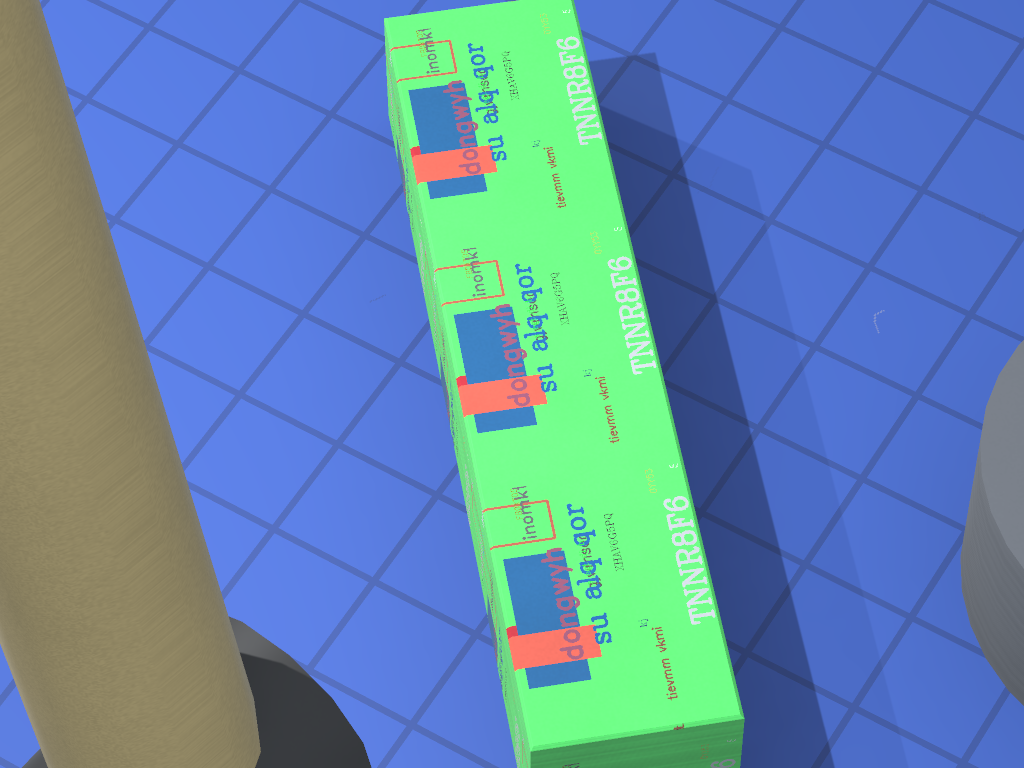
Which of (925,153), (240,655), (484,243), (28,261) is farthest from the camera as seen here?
(925,153)

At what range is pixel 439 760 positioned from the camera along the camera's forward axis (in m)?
0.86

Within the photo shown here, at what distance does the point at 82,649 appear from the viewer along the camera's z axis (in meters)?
0.66

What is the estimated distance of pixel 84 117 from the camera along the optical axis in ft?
3.16

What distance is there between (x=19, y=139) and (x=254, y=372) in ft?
1.13

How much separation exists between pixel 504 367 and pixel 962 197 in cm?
14.3

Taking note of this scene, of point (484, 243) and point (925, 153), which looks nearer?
point (484, 243)

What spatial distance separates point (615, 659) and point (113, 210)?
198mm

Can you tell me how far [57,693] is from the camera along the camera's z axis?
0.67m

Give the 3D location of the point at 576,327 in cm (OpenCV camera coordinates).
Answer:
(1.5, -1.3, 87.8)

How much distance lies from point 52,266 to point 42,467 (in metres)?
0.04

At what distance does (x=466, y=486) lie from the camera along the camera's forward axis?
0.89 meters

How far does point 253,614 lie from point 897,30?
0.23m

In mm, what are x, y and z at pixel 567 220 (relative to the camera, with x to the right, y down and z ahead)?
(13, -38, 896)

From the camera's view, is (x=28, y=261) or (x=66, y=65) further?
(x=66, y=65)

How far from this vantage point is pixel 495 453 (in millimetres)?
858

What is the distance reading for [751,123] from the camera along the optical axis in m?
0.96

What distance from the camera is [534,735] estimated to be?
817 millimetres

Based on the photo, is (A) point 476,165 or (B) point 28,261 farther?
(A) point 476,165

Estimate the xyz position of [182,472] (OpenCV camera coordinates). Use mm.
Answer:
(-57, 15, 663)

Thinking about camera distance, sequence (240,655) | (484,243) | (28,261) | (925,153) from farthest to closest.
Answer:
(925,153)
(484,243)
(240,655)
(28,261)

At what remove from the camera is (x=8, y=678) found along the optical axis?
2.859 ft

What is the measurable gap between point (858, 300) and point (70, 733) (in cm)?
30.7
